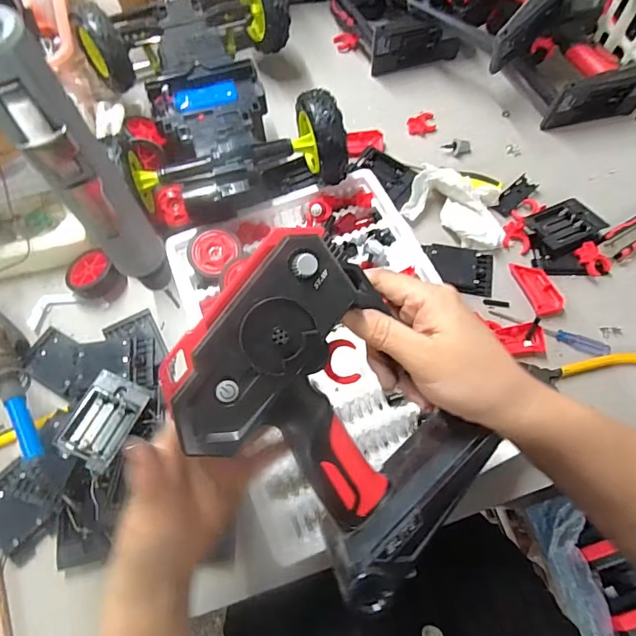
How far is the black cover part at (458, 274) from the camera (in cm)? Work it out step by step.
Opposite edges: (422, 247), (493, 262)
Actual size ≈ 8.2 cm
Size in pixels = √((493 - 422)² + (262 - 247)²) = 73 px
Focal length ≈ 440 px
Depth = focal length · actual size / size in pixels = 440 · 8.2 / 73 = 49.4 cm
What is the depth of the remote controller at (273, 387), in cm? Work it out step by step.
Opposite edges: (214, 301), (446, 521)
Actual size ≈ 20.1 cm
Size in pixels = √((446 - 214)² + (521 - 301)²) = 320 px
Depth = focal length · actual size / size in pixels = 440 · 20.1 / 320 = 27.6 cm
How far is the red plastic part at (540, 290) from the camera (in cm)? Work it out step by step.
Opposite edges: (514, 263), (546, 318)
Actual size ≈ 6.9 cm
Size in pixels = √((546 - 514)² + (318 - 263)²) = 64 px
Depth = focal length · actual size / size in pixels = 440 · 6.9 / 64 = 47.4 cm
